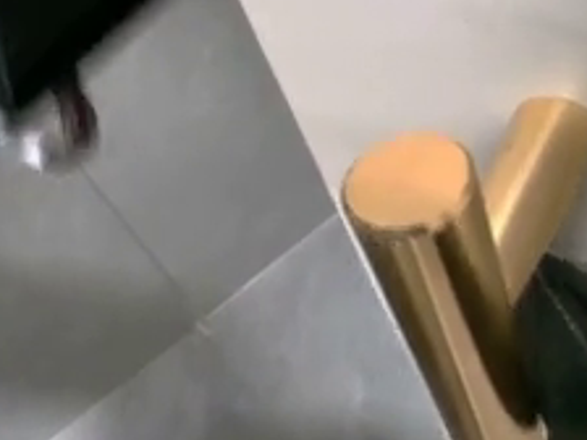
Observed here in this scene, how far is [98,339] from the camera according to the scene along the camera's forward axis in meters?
0.860

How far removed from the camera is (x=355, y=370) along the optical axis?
840 mm

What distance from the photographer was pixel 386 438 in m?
0.794

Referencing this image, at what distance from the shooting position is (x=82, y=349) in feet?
2.823

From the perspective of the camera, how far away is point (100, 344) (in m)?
0.867

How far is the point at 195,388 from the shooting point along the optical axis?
89.5cm

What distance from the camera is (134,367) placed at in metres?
0.916

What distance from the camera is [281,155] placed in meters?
0.846

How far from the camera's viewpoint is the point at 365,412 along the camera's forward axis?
2.672 ft
